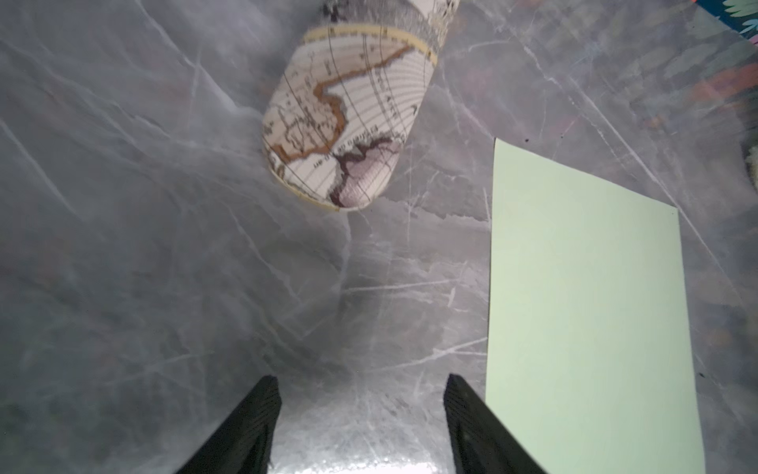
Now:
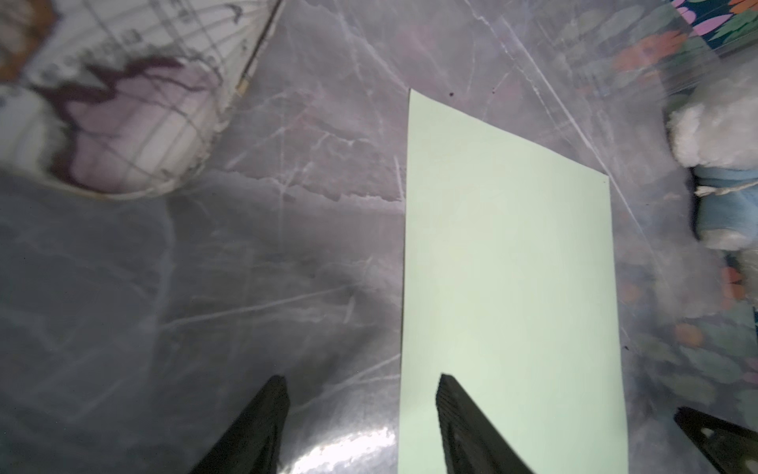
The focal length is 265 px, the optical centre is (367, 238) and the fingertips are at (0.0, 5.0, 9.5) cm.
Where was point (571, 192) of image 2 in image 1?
[639, 223]
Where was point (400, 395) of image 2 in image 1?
[486, 370]
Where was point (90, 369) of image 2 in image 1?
[308, 310]
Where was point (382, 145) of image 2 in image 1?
[474, 179]
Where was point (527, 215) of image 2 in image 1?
[594, 239]
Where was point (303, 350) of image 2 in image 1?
[421, 321]
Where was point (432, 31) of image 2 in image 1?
[511, 93]
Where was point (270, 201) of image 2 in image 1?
[403, 216]
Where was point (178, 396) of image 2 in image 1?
[349, 337]
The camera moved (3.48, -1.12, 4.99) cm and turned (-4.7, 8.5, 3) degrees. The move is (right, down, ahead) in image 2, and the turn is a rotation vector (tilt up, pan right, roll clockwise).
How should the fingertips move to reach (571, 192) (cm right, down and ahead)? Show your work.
Match in image 1: (639, 223)
Lens distortion: small
Without the rotation = (639, 223) rotated by (4.7, -8.5, -3) degrees = (569, 193)
Shift in x = 569 - 571 = -2 px, too small to triangulate
Estimated depth ≈ 19.9 cm
Right of the camera ≈ 15.4 cm
Down from the camera ≈ -3.2 cm
From the fingertips = (right, down, depth) - fingertips = (15.4, -3.2, 19.9) - (0.0, 5.0, 9.5) = (15.4, -8.2, 10.4) cm
Between the fingers? no
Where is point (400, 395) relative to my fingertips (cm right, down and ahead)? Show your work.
Match in image 1: (486, 370)
Lens distortion: small
Without the rotation = (486, 370) rotated by (4.7, -8.5, -3) degrees = (444, 333)
Shift in y = 333 - 395 = -62 px
Pixels from centre = 333 - 238 = 95 px
Depth = (focal length · move down - pixels from centre · move ahead) / shift = (265 · (-1.12) - 95 · 4.99) / (-62) = (-296.8 - 474.05) / (-62) = -770.85 / (-62) = 12.4 cm
Right of the camera ≈ 1.6 cm
Down from the camera ≈ 6.9 cm
From the fingertips = (right, down, depth) - fingertips = (1.6, 6.9, 12.4) - (0.0, 5.0, 9.5) = (1.6, 1.9, 2.9) cm
Between the fingers? no
